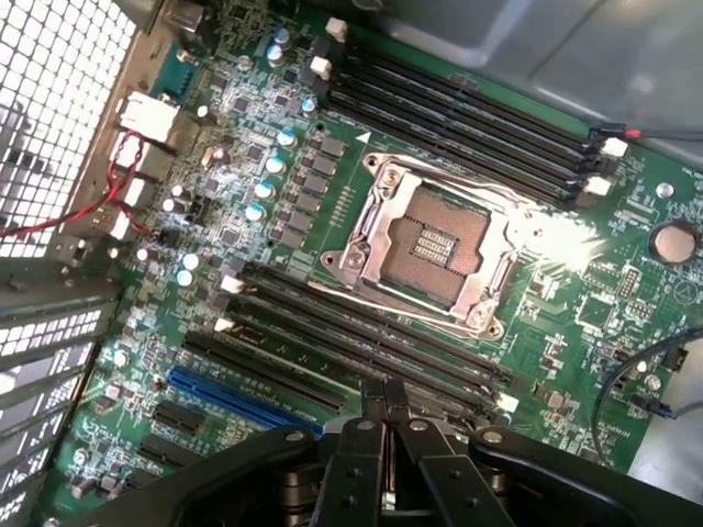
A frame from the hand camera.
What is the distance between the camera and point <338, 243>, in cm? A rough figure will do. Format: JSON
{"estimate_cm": 23}
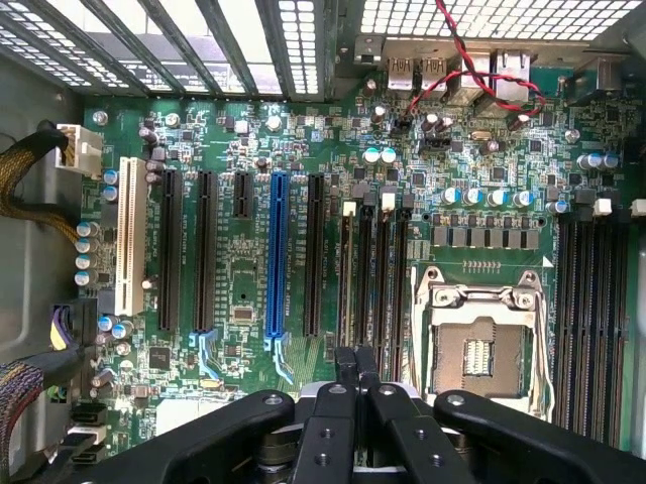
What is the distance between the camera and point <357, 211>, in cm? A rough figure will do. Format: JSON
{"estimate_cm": 22}
